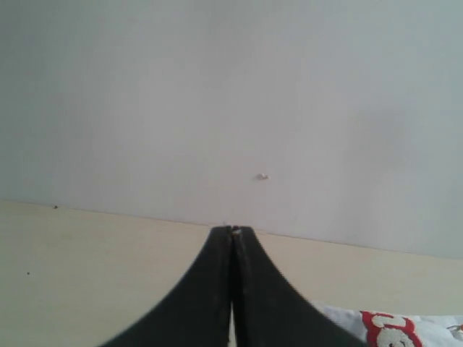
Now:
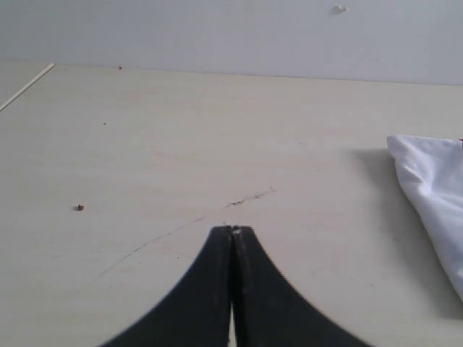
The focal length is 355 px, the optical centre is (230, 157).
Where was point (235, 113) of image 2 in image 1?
[165, 265]
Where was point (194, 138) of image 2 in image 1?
[120, 294]
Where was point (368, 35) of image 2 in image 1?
[287, 198]
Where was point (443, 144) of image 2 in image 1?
[346, 315]
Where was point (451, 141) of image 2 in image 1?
[352, 313]
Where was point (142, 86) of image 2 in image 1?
[76, 229]
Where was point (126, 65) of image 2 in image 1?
[63, 204]
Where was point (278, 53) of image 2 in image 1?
[210, 206]
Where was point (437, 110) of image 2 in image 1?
[344, 272]
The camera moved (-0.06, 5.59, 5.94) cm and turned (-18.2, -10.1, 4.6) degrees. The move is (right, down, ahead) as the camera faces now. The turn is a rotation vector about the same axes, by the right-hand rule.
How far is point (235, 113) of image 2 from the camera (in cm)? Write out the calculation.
Match in image 1: (165, 265)
Lens distortion: small
Without the rotation = (165, 265) rotated by (18.2, 10.1, -4.6) degrees = (234, 150)
Disparity in y = 150 − 113 = 37 px
Pixels from centre = 150 − 157 = -7 px
Depth = (focal length × move down − pixels from centre × move ahead) ÷ disparity = (355 × 5.59 − (-7) × 5.94) ÷ 37 = (1984.45 − (-41.58)) ÷ 37 = 2026.03 ÷ 37 = 54.8 cm
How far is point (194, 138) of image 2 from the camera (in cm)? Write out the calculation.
Match in image 1: (120, 294)
Lens distortion: small
Without the rotation = (120, 294) rotated by (18.2, 10.1, -4.6) degrees = (197, 177)
Disparity in y = 177 − 138 = 39 px
Pixels from centre = 177 − 157 = 20 px
Depth = (focal length × move down − pixels from centre × move ahead) ÷ disparity = (355 × 5.59 − 20 × 5.94) ÷ 39 = (1984.45 − 118.8) ÷ 39 = 1865.65 ÷ 39 = 47.8 cm
